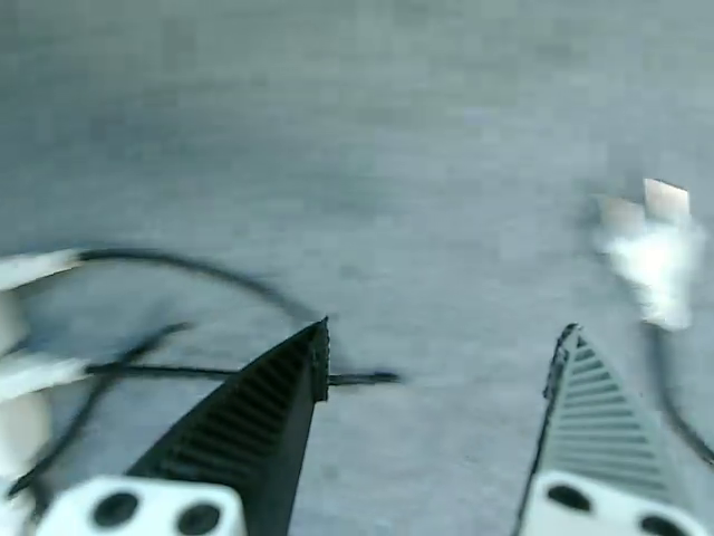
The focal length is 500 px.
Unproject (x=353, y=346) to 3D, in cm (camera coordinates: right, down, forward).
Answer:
(-0.1, 3.4, 20.7)

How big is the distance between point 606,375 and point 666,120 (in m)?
0.115

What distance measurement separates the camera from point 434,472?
0.222 m

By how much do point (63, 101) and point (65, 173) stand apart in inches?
1.03

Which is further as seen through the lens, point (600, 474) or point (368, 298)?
point (368, 298)

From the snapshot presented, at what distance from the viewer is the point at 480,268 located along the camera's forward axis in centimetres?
19.3

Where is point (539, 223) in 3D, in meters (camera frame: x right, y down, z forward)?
(0.068, -0.015, 0.187)

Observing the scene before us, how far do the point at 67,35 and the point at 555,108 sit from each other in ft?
0.555

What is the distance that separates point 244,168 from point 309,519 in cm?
16.4

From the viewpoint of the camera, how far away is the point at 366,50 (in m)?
0.173

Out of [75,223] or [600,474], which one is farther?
[75,223]

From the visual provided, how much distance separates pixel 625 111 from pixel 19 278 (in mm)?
233

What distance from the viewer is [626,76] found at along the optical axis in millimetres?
172

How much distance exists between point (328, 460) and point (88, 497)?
16.2 centimetres

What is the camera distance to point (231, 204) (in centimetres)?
19.0

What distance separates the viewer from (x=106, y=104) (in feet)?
0.591

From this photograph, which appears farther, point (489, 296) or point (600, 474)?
point (489, 296)

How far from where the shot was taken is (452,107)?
0.178 metres

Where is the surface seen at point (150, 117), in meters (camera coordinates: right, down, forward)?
(-0.073, -0.052, 0.181)

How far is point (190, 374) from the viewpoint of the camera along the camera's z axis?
0.701 feet

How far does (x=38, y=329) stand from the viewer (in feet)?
0.696
